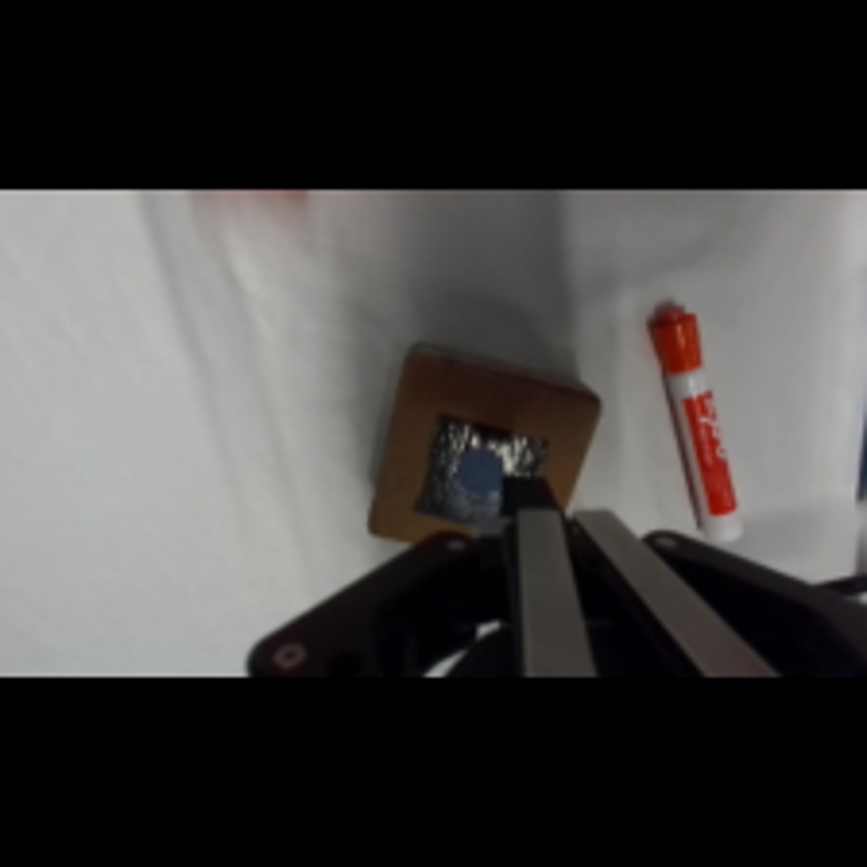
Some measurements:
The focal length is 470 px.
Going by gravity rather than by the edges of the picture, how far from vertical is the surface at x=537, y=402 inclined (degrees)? 88
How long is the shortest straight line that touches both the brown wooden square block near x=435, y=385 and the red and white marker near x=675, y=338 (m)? 0.043
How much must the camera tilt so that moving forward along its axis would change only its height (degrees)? 17
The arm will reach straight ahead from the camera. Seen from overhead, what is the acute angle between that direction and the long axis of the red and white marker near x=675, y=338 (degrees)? 25
